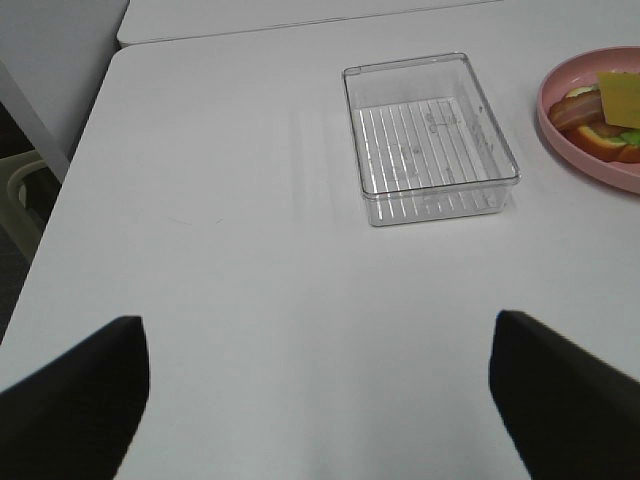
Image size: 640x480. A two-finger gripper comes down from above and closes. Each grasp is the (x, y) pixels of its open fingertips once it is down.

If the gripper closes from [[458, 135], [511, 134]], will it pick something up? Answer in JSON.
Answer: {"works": true}

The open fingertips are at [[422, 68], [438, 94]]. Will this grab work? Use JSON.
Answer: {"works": true}

